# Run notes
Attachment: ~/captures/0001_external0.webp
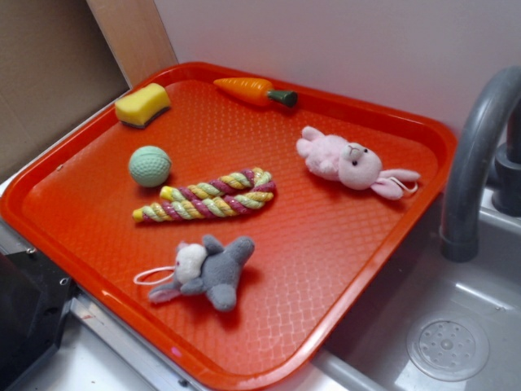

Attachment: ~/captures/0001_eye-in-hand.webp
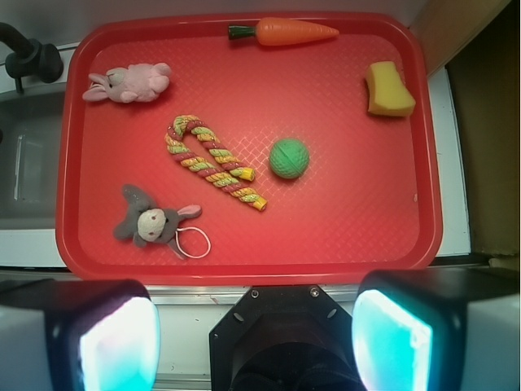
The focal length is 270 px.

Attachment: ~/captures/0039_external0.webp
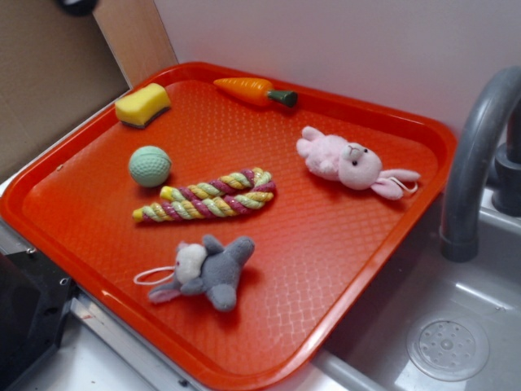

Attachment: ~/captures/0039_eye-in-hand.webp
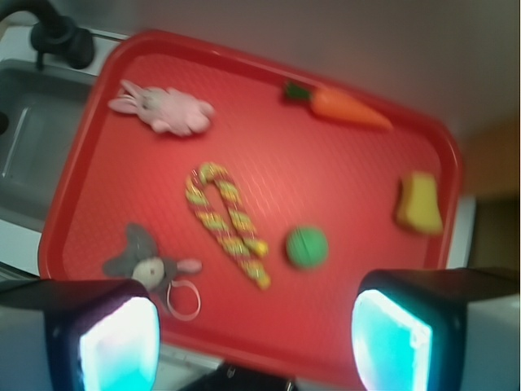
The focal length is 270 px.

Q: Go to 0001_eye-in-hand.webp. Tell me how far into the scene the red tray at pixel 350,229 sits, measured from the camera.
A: Estimated at 28.8 cm.
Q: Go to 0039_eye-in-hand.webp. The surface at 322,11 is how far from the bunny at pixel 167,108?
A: Around 16.5 cm, point to point.
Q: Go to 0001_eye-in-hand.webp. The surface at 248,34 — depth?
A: That's 30.3 cm.
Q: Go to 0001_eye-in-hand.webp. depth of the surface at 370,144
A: Maybe 29.7 cm.
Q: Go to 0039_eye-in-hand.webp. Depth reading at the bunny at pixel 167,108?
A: Estimated at 25.4 cm.
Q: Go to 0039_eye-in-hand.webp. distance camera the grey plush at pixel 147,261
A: Its depth is about 23.9 cm.
